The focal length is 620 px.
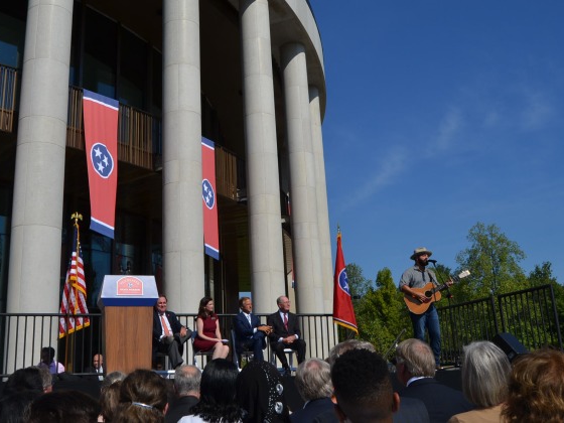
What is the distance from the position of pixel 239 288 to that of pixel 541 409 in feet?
97.7

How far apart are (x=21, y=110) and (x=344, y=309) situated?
396 inches

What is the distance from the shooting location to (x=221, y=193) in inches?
779

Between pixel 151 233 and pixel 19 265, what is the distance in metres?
10.3

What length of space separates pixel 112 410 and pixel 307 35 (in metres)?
19.1

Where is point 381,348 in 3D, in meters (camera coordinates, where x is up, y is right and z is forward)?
(-12.41, 8.96, 55.89)

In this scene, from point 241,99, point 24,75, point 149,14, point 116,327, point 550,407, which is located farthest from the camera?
point 241,99

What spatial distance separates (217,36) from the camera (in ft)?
73.0

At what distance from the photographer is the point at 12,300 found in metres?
11.5

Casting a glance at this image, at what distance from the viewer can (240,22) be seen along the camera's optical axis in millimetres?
18945

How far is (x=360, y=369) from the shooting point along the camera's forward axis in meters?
2.47

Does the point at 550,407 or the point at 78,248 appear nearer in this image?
the point at 550,407

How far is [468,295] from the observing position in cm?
4673

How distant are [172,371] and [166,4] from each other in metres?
9.73

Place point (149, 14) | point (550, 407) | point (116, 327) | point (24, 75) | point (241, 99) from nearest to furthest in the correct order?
point (550, 407)
point (116, 327)
point (24, 75)
point (149, 14)
point (241, 99)

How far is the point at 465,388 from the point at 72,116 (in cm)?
1473

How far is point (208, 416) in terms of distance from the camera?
384 cm

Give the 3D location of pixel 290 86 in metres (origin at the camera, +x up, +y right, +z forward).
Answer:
(4.35, 0.30, 21.48)

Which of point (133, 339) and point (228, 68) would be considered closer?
point (133, 339)

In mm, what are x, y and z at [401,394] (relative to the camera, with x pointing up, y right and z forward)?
(-1303, 851, 4413)

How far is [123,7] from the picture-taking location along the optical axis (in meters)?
20.1

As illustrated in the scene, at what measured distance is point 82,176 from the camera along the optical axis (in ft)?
59.1

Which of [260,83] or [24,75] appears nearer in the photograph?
[24,75]
